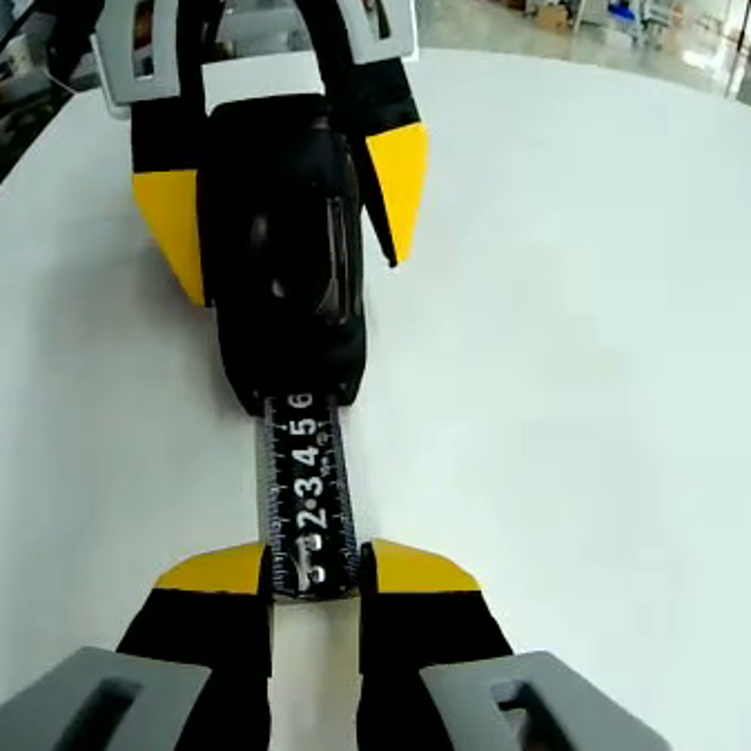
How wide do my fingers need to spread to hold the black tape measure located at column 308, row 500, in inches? roughly 0.9 in
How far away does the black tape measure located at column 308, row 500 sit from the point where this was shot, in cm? Roughly 12.3 cm from the viewpoint.
